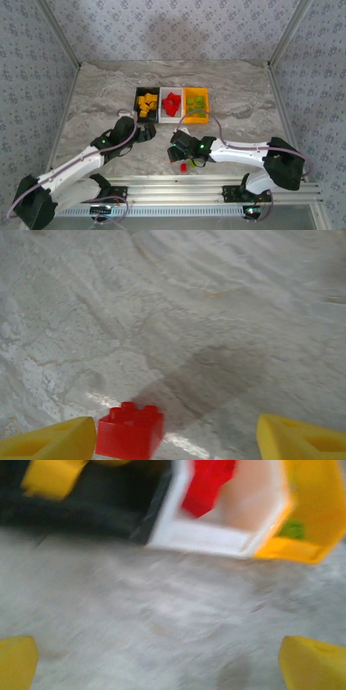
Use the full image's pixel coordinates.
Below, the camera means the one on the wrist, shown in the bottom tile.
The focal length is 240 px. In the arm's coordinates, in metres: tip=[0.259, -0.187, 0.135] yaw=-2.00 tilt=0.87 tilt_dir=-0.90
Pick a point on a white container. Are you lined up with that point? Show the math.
White container: pixel (201, 537)
Spot straight below the gripper: (87, 641)
Gap right in the image ≈ 0.086 m
Gap up in the image ≈ 0.091 m
Image right, in the arm's axes = (cos(yaw), sin(yaw)) = (cos(-2.00), sin(-2.00)) = (-0.416, -0.909)
Image up, in the arm's axes = (-sin(yaw), cos(yaw)) = (0.909, -0.416)
Move = gap right * image right + gap up * image up = 0.086 * (-0.416, -0.909) + 0.091 * (0.909, -0.416) = (0.047, -0.116) m
New position = tip + move = (0.259, -0.187) + (0.047, -0.116) = (0.306, -0.303) m
Length of the move = sqrt(0.047^2 + (-0.116)^2) = 0.125 m
Lined up (within 0.02 m)? 0.125 >= 0.02, so no
